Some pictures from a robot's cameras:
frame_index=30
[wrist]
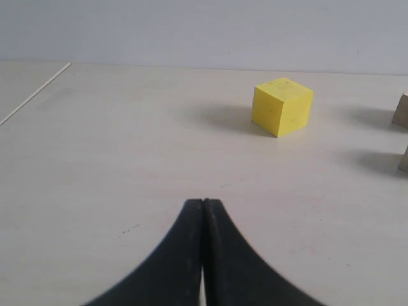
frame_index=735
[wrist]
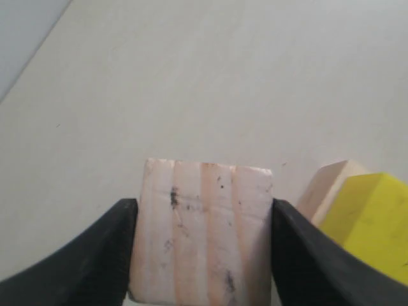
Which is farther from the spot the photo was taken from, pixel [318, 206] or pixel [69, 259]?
Pixel [318, 206]
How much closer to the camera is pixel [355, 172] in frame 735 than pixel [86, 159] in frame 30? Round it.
15 cm
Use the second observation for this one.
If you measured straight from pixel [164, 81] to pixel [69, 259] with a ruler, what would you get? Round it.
31 cm
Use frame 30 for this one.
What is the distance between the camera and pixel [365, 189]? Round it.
37 cm
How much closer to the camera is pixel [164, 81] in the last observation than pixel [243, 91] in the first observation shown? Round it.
21 cm
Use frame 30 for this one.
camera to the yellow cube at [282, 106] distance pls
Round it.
43 cm
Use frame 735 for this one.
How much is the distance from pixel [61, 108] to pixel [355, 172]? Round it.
32 cm
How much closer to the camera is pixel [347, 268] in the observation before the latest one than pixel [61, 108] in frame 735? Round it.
9 cm
